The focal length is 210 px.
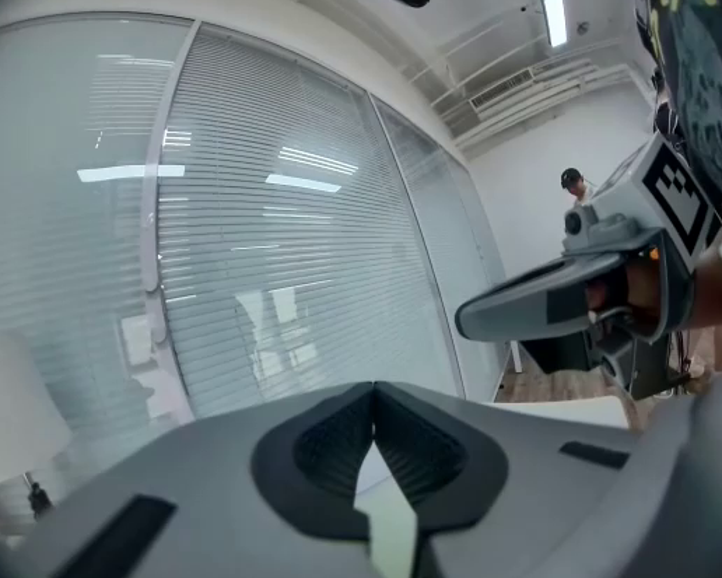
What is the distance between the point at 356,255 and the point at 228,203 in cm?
39.9

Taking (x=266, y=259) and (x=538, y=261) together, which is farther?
(x=538, y=261)

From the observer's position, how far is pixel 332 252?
0.622m

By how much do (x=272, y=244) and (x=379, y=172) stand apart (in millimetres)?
641

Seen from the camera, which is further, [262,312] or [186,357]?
[262,312]

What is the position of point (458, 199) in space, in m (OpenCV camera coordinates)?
(0.837, -0.776, 1.642)

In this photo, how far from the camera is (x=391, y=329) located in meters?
0.732

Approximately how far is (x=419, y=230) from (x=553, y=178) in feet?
8.078

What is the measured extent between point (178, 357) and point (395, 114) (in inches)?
67.61

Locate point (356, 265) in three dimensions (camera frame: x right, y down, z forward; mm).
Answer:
(-16, -77, 680)

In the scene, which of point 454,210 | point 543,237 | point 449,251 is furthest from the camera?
point 543,237

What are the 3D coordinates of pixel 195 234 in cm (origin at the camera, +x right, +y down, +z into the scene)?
(-34.9, -11.2, 37.6)

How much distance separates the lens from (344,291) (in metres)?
0.631

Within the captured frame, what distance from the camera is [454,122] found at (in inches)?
90.34

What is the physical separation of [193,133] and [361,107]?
0.910 m

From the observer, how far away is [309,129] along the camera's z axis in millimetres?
648

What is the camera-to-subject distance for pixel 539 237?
2035 mm

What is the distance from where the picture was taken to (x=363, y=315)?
661mm

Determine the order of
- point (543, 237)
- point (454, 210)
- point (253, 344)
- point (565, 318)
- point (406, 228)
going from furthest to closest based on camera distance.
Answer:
1. point (543, 237)
2. point (454, 210)
3. point (406, 228)
4. point (253, 344)
5. point (565, 318)

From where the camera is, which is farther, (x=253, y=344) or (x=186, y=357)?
(x=253, y=344)

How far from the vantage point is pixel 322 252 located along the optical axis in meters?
0.598

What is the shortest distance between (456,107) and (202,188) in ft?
10.175

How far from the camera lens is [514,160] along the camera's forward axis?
6.936ft
